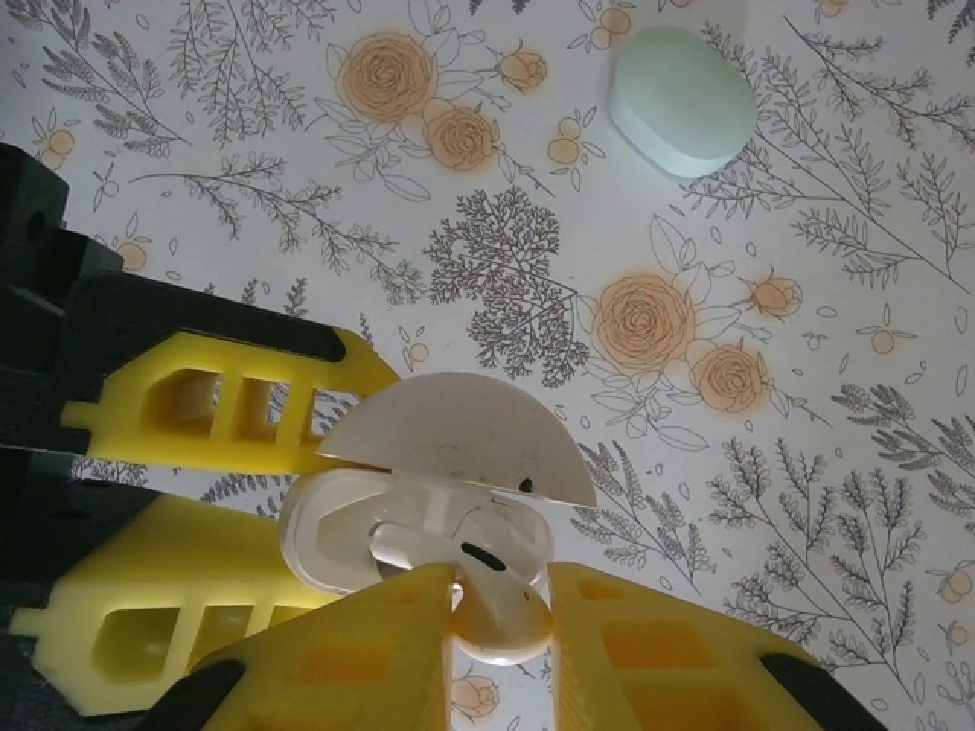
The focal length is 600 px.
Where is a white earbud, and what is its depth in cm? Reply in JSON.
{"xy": [489, 609], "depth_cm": 9.2}
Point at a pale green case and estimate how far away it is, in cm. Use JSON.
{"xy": [681, 98], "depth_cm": 22.1}
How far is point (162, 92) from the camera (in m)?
0.25
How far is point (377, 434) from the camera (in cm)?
8.7
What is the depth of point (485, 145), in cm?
24.7
